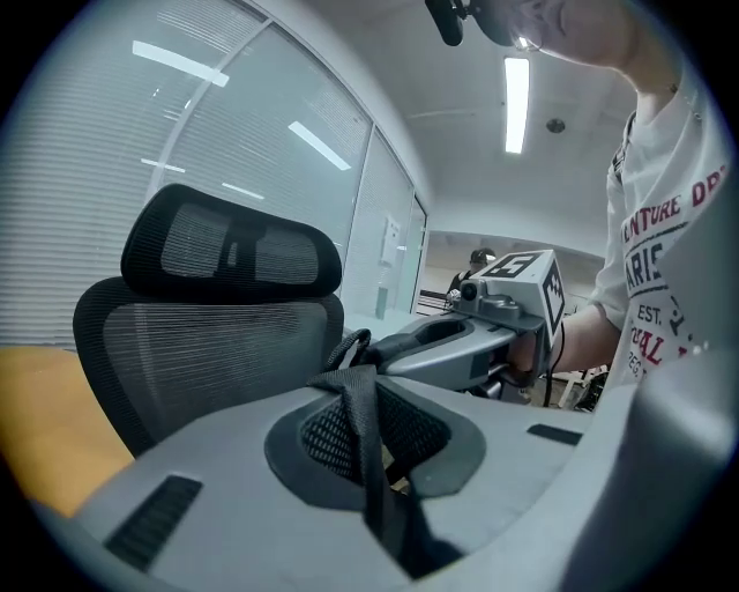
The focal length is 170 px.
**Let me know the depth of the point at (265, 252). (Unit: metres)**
That's 0.284 metres.

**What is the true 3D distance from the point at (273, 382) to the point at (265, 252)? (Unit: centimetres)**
Roughly 27.2 centimetres in a straight line.

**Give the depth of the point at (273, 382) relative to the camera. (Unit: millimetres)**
About 330 millimetres from the camera.

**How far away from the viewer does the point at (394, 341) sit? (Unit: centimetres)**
Maybe 13.7 centimetres.

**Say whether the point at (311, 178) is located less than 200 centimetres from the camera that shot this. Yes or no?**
yes

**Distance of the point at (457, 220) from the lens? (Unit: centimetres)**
Estimated at 257.8 centimetres.

